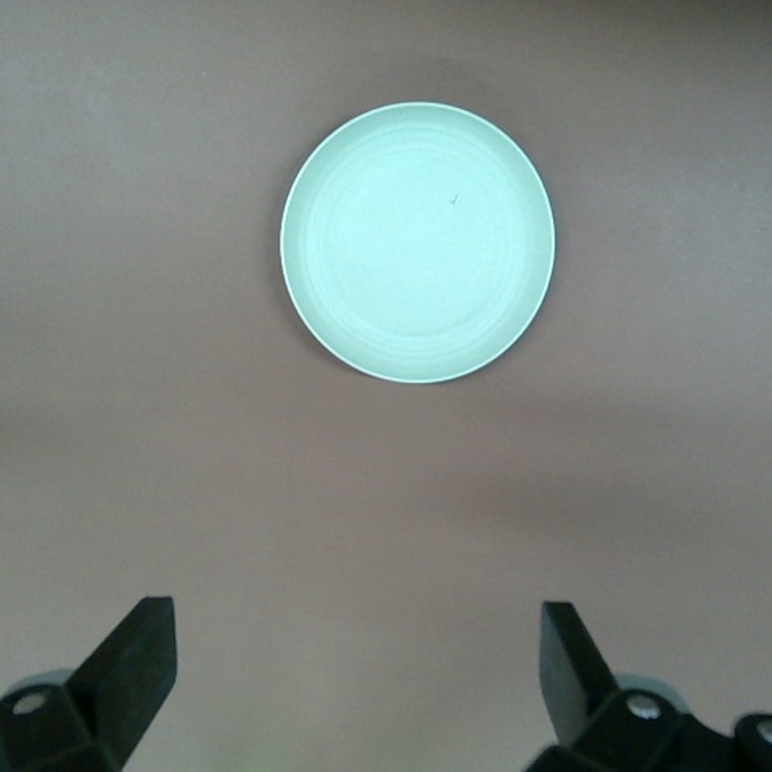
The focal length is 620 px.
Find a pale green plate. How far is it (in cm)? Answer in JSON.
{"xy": [417, 245], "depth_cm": 52.9}
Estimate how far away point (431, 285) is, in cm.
53.7
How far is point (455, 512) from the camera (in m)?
0.591
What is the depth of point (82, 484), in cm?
57.0
